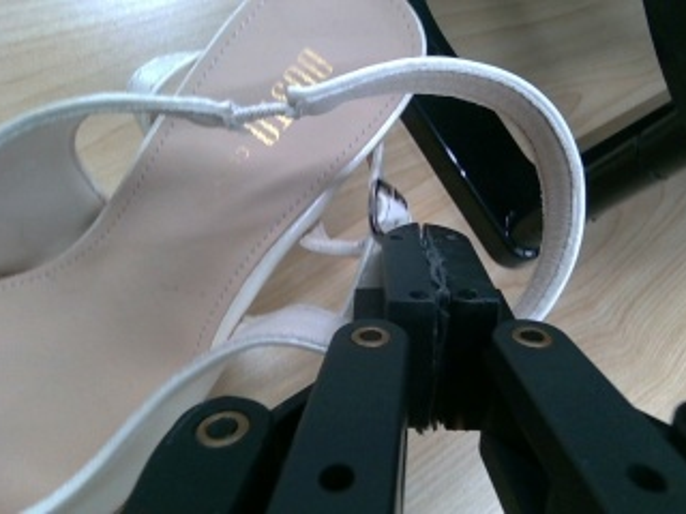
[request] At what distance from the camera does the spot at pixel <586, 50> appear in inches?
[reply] 10.4
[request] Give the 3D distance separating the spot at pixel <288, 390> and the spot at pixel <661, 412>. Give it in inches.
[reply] 6.6
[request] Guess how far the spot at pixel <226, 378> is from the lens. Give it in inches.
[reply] 5.9
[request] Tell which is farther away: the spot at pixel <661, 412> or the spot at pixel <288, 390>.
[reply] spot at pixel <661, 412>
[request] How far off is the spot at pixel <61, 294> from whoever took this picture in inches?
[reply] 4.8
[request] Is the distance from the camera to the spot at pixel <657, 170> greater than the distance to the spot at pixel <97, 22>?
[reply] no
